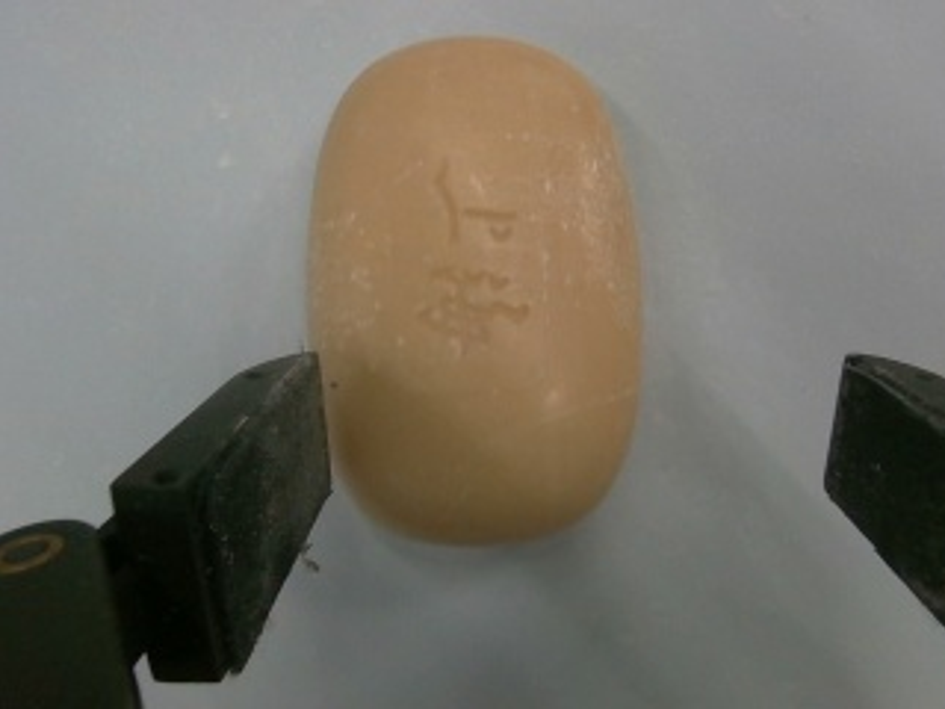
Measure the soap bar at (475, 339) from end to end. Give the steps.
Actual size ≈ 8.6 cm
Endpoints: (475, 39), (475, 542)
Size in pixels = 542 - 39 = 503 px
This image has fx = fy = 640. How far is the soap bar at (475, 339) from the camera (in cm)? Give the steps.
Distance from the camera = focal length * actual size / size in pixels = 640 * 8.6 / 503 = 10.9 cm
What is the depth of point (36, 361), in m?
0.12
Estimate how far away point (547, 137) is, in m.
0.11
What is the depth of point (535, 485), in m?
0.10
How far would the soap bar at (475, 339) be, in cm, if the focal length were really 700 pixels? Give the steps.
Distance from the camera = focal length * actual size / size in pixels = 700 * 8.6 / 503 = 12.0 cm
